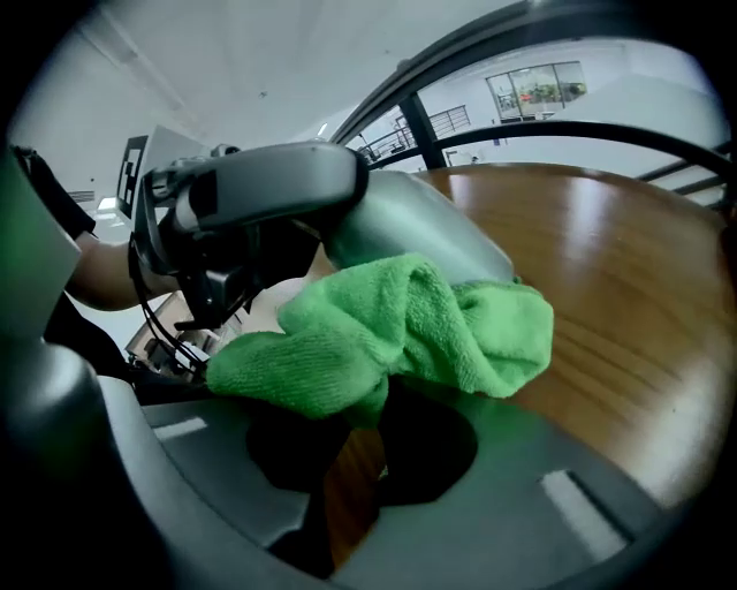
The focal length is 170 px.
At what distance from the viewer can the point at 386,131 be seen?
13.906 feet

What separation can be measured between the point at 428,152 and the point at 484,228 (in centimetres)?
44.3

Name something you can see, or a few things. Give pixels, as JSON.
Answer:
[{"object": "bunched green cloth", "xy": [381, 333]}]

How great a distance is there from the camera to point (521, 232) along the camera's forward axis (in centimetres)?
13.6

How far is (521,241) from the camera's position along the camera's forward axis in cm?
13.1

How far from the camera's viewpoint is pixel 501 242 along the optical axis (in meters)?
0.144

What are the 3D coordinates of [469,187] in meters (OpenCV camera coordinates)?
(0.165, -0.167, 0.242)

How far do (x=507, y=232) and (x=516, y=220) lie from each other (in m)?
0.023

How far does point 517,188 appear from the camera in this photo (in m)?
0.178

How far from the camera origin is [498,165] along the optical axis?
0.248m

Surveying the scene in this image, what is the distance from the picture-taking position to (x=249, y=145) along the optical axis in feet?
9.019

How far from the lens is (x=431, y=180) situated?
0.344 metres

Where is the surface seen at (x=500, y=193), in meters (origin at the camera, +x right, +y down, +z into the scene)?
(0.182, -0.132, 0.190)
